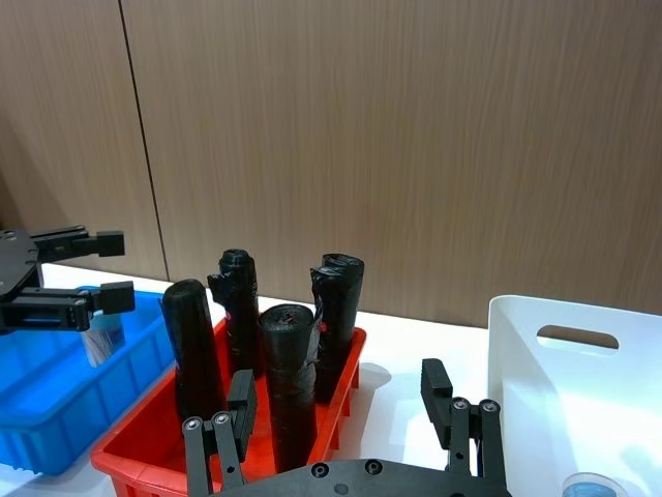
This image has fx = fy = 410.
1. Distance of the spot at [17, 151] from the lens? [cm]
77.4 centimetres
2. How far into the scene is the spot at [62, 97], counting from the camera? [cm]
69.9 centimetres
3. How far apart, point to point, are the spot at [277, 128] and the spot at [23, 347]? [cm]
43.9 centimetres
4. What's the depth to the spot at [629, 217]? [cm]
49.7 centimetres
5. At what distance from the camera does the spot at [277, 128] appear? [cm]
60.0 centimetres
